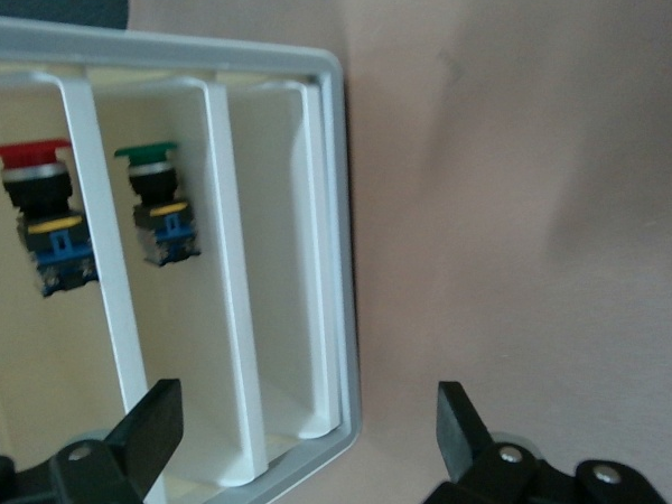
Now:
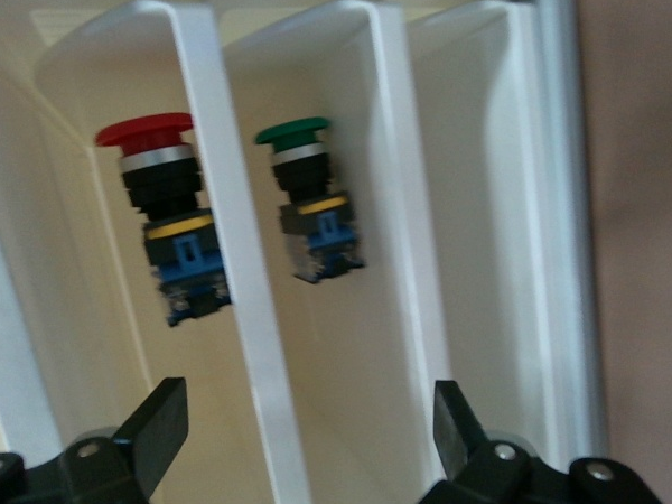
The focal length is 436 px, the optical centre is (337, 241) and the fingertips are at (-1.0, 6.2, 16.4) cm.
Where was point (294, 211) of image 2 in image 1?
[145, 212]
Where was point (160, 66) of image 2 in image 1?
[38, 100]
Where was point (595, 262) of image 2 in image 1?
[353, 257]
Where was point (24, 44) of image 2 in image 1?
out of view
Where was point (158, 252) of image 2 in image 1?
[35, 242]
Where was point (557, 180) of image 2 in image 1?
[330, 205]
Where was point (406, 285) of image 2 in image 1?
[224, 270]
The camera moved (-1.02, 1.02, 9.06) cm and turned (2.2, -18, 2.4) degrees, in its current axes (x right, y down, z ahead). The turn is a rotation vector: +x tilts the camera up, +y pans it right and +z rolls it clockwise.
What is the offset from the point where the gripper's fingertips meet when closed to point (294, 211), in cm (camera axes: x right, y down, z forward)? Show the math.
Same point in image 1: (145, 212)
Lens distortion: small
With the camera's turn undone = (145, 212) rotated by (-2.2, 18, -2.4) degrees = (293, 235)
Parallax in y = 235 − 211 = 24 px
Pixels from centre = 235 − 241 = -6 px
Depth = (focal length × move down − pixels from centre × move ahead) / parallax = (436 × 1.02 − (-6) × 9.06) / 24 = (444.72 − (-54.36)) / 24 = 499.08 / 24 = 20.8 cm
Right of the camera = (x − centre x) × depth / focal length = (294 − 337) × 20.8 / 436 = -2.1 cm
Down from the camera = (y − centre y) × depth / focal length = (211 − 241) × 20.8 / 436 = -1.4 cm
Offset = (right, down, depth) − fingertips = (-2.1, -1.4, 20.8) − (-1.0, 6.2, 16.4) = (-1.1, -7.6, 4.4) cm
Between the fingers? no
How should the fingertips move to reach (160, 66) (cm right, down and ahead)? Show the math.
Same point in image 1: (38, 100)
Lens distortion: small
With the camera's turn undone = (38, 100) rotated by (-2.2, 18, -2.4) degrees = (206, 145)
Parallax in y = 145 − 66 = 79 px
Pixels from centre = 145 − 241 = -96 px
Depth = (focal length × move down − pixels from centre × move ahead) / parallax = (436 × 1.02 − (-96) × 9.06) / 79 = (444.72 − (-869.76)) / 79 = 1314.48 / 79 = 16.6 cm
Right of the camera = (x − centre x) × depth / focal length = (160 − 337) × 16.6 / 436 = -6.7 cm
Down from the camera = (y − centre y) × depth / focal length = (66 − 241) × 16.6 / 436 = -6.7 cm
Offset = (right, down, depth) − fingertips = (-6.7, -6.7, 16.6) − (-1.0, 6.2, 16.4) = (-5.7, -12.9, 0.2) cm
Between the fingers? no
